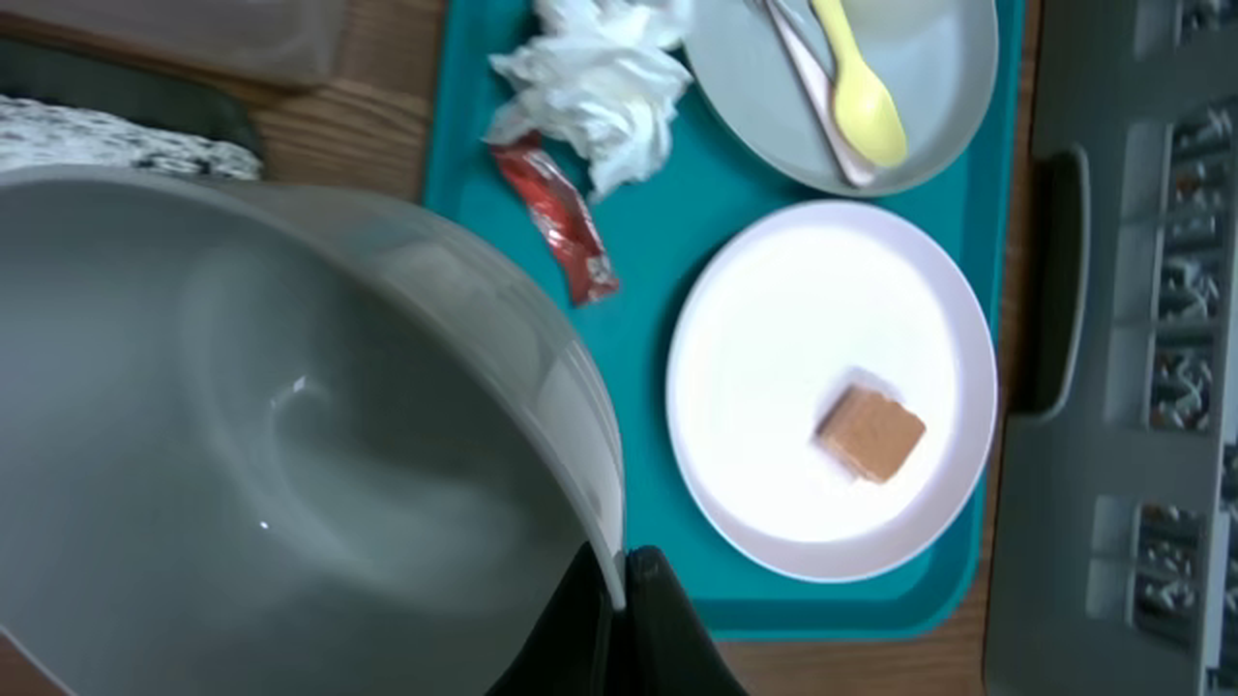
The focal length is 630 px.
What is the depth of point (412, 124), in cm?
28.1
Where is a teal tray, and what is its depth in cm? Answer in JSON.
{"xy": [668, 219], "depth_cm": 30.8}
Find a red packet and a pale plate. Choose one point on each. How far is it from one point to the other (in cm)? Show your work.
Red packet: pixel (534, 176), depth ≈ 27.4 cm
Pale plate: pixel (832, 306), depth ≈ 32.7 cm
Difference across the image ≈ 15.7 cm
Depth difference = 32.7 − 27.4 = 5.3 cm
Total distance = √(difference across the image² + depth difference²) = √(15.7² + 5.3²) = 16.6 cm
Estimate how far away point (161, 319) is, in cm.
11.3
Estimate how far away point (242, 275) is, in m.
0.116
